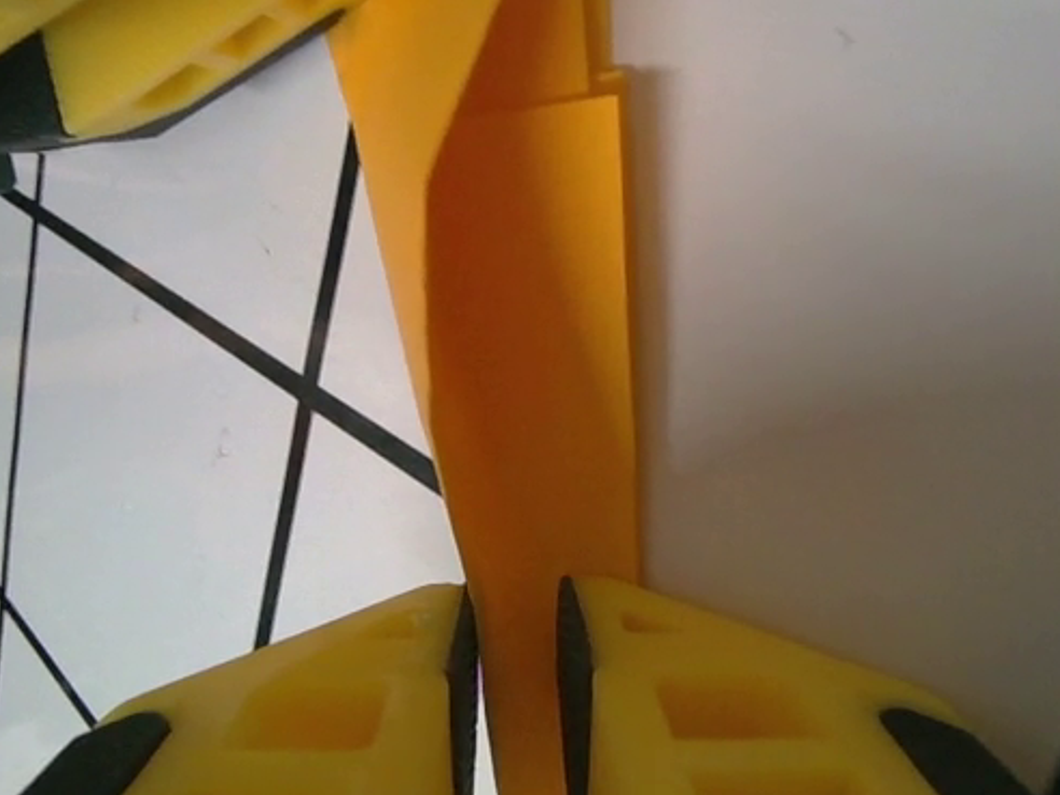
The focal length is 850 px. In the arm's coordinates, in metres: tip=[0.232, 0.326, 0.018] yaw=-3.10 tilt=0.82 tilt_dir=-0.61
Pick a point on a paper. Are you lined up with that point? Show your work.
Paper: at (535, 369)
Going straight down, the gripper lands at: (535, 618)
Error right in the image ≈ 0.000 m
Error up in the image ≈ 0.028 m
Image right, in the arm's axes = (cos(yaw), sin(yaw)) = (cos(-3.10), sin(-3.10)) = (-0.999, -0.042)
Image up, in the arm's axes = (-sin(yaw), cos(yaw)) = (0.042, -0.999)
Move = error right × image right + error up × image up = 0.000 × (-0.999, -0.042) + 0.028 × (0.042, -0.999) = (0.001, -0.028) m
New position = tip + move = (0.232, 0.326) + (0.001, -0.028) = (0.233, 0.298) m
Length of the move = √(0.001² + (-0.028)²) = 0.028 m
Lined up (within 0.02 m)? 0.028 ≥ 0.02, so no
